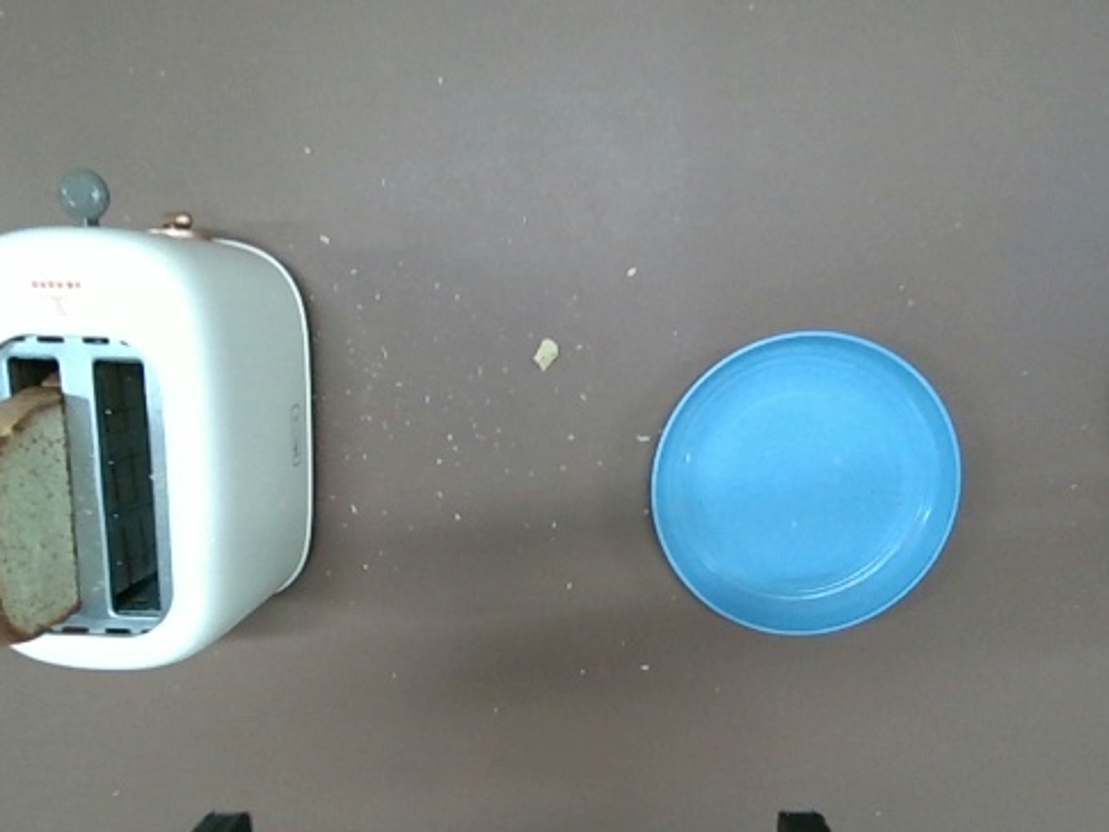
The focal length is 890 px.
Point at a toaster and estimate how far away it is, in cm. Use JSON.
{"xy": [168, 328], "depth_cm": 41.7}
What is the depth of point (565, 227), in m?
0.559
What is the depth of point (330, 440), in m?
0.588
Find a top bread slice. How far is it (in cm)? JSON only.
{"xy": [1, 497], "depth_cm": 37.8}
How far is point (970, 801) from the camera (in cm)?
63.5
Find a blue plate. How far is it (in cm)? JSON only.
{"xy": [808, 453], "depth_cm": 58.0}
